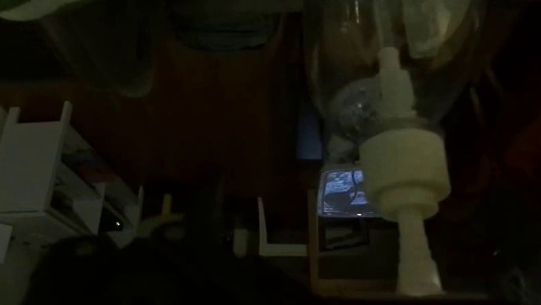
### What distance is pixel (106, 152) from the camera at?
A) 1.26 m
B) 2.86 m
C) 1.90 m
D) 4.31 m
B) 2.86 m

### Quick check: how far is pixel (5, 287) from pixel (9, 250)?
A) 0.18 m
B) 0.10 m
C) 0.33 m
A) 0.18 m

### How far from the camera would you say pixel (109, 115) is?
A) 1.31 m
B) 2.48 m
B) 2.48 m

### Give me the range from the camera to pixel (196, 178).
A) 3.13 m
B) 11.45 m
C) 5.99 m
A) 3.13 m

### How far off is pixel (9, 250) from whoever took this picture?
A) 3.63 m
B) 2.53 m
B) 2.53 m

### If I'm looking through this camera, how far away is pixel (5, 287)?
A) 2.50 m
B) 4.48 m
A) 2.50 m

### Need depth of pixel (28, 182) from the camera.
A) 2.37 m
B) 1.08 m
A) 2.37 m

